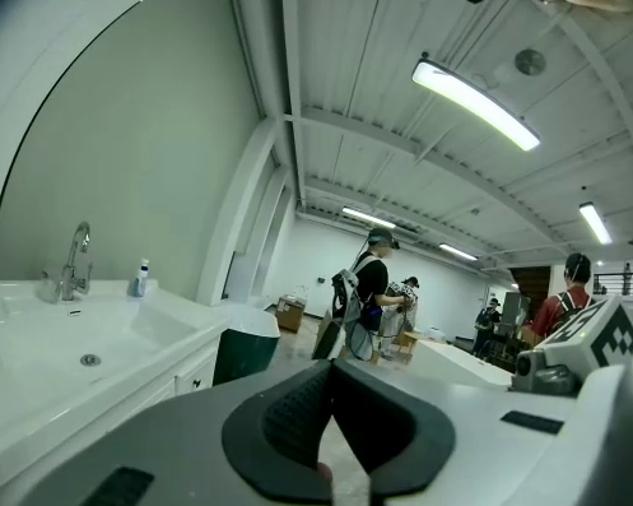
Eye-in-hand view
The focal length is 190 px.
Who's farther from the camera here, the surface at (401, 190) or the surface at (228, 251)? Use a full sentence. Looking at the surface at (401, 190) and the surface at (228, 251), the one further back is the surface at (401, 190).
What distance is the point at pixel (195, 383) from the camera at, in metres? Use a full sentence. The estimated depth of the point at pixel (195, 383) from the camera is 0.58 m.
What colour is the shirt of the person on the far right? Dark red
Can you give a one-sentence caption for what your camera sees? A gripper's view of a large white room with a sink on the left and several people working in the background.
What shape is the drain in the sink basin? Round
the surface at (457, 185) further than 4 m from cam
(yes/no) no
